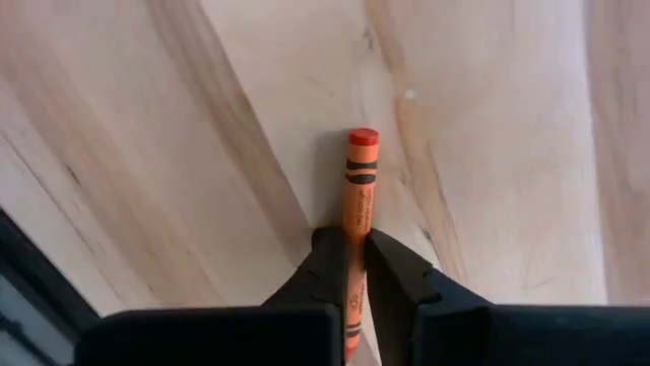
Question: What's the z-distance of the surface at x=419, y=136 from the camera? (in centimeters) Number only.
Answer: 9

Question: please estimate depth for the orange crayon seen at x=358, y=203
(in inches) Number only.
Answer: 4

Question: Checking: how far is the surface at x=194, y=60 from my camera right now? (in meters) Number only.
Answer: 0.08

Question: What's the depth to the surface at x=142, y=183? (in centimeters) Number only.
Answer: 9

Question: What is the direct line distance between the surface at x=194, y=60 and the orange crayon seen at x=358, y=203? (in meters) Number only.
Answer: 0.06

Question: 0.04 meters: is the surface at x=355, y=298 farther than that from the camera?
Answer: Yes.

